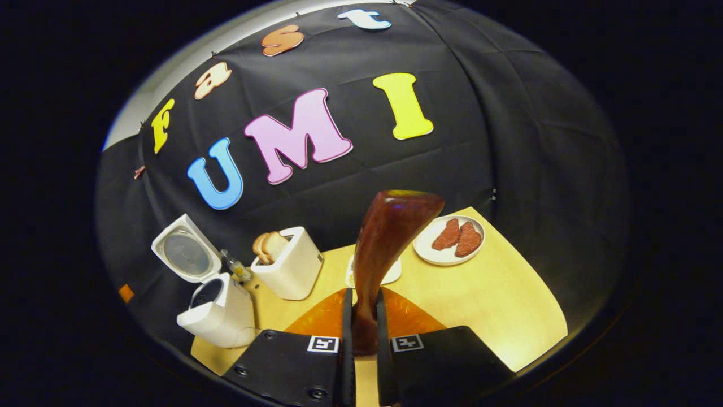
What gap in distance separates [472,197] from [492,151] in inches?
9.86

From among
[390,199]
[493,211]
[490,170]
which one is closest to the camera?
[390,199]

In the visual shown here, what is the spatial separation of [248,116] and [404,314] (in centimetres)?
79.0

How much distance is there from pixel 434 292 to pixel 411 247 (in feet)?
0.612

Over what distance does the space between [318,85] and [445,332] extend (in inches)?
28.41

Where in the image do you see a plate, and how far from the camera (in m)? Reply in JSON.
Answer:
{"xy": [449, 241], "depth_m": 0.435}

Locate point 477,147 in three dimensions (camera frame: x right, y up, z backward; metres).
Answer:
(0.471, 0.275, -0.591)

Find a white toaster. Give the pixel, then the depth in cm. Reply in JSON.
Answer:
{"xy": [290, 266], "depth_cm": 42.3}

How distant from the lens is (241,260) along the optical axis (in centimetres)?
76.8

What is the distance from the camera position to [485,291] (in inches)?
10.55

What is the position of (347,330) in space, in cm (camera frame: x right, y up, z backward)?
(-0.7, -7.4, -7.5)

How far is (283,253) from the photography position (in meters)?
0.433

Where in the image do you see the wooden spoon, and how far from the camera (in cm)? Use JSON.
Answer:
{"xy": [384, 249], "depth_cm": 9.2}

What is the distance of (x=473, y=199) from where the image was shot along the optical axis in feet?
2.300

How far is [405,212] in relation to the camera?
0.276 ft

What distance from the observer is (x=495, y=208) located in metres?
0.708

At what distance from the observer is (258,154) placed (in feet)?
1.963

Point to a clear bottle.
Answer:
[238,269]

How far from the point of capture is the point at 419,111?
537mm

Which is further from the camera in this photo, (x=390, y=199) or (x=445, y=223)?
(x=445, y=223)
